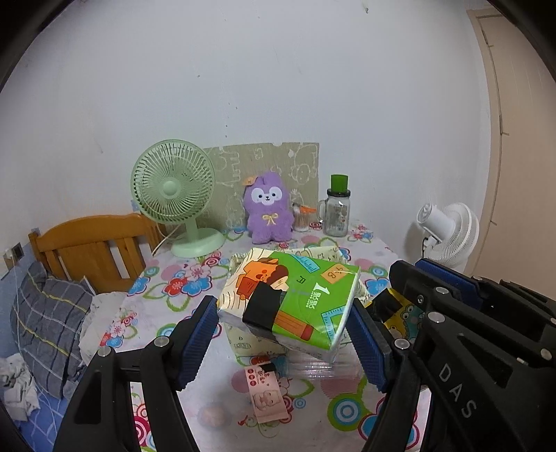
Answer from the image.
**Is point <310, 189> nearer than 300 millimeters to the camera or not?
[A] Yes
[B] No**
[B] No

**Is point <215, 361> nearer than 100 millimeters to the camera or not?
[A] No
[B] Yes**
[A] No

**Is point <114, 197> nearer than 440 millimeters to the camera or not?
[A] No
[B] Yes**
[A] No

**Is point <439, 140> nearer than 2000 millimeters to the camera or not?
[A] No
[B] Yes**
[B] Yes

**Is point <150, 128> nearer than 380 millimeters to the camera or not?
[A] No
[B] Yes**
[A] No

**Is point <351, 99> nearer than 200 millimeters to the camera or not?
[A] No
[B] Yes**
[A] No

